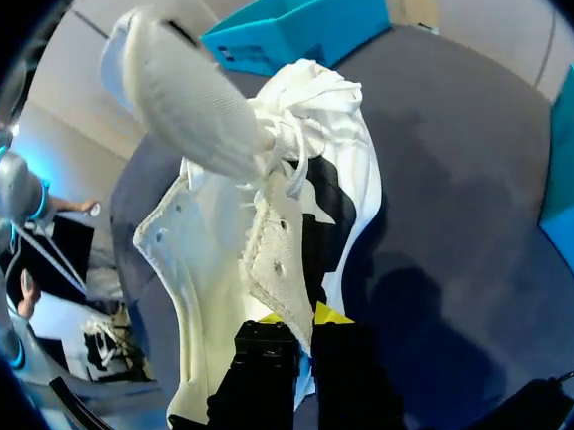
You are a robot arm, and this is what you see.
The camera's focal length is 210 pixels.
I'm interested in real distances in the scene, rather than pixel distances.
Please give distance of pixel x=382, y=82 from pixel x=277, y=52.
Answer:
17.9 cm
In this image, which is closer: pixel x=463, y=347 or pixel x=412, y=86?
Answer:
pixel x=463, y=347
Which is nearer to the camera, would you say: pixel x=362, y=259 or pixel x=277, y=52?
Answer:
pixel x=362, y=259
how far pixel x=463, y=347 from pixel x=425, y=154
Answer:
22.4 cm
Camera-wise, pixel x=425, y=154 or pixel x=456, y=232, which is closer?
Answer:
pixel x=456, y=232
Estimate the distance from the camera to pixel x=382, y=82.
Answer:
25.7 cm
